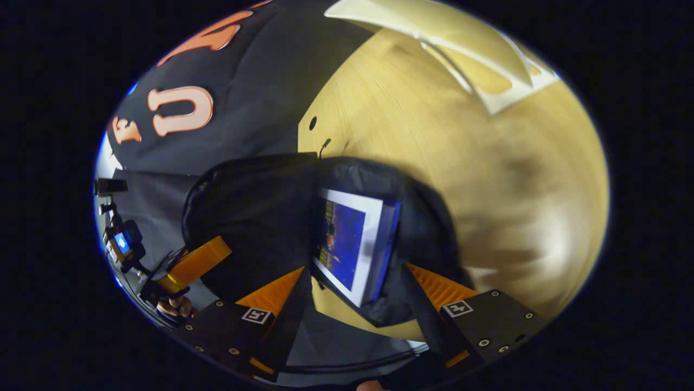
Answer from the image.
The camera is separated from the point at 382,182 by two hundred one millimetres.
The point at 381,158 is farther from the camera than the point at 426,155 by sixty-five millimetres.
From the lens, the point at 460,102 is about one hundred forty-one millimetres away.
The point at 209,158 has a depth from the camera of six hundred seven millimetres.
